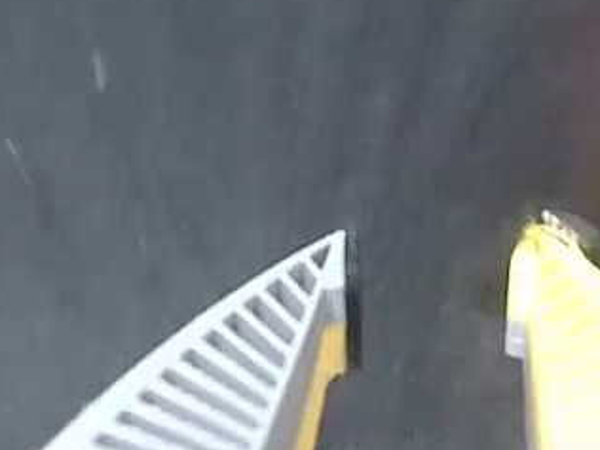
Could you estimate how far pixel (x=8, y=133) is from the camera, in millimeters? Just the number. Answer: 185
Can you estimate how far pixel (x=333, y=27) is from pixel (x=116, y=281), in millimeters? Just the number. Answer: 68
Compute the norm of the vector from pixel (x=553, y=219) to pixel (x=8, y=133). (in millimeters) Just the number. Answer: 112
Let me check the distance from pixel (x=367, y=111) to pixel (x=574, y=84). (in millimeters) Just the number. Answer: 40
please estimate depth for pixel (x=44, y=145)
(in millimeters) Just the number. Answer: 183
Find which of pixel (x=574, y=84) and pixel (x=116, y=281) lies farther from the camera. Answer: pixel (x=116, y=281)
